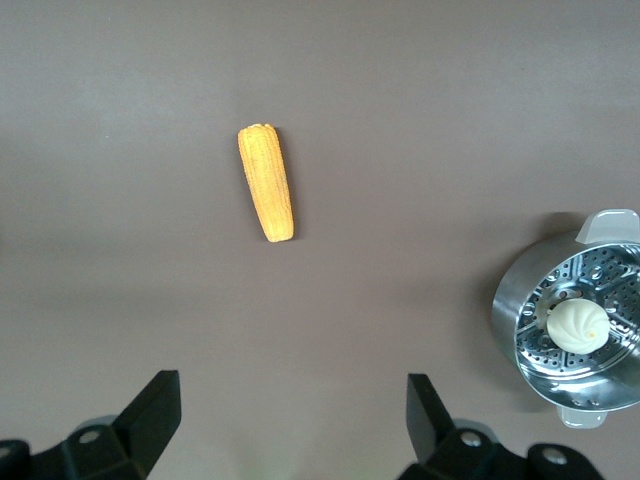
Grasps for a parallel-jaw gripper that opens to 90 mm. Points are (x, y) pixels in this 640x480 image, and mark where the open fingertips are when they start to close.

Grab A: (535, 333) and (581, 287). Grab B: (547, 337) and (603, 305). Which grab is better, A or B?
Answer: B

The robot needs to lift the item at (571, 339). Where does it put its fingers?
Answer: [[554, 347], [599, 301]]

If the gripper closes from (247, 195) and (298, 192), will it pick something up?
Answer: Yes

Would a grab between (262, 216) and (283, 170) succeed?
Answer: No

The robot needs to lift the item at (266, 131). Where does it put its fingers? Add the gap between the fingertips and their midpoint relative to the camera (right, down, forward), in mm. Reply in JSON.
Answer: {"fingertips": [[246, 188], [295, 177]], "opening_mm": 69, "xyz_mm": [-70, -79, 524]}

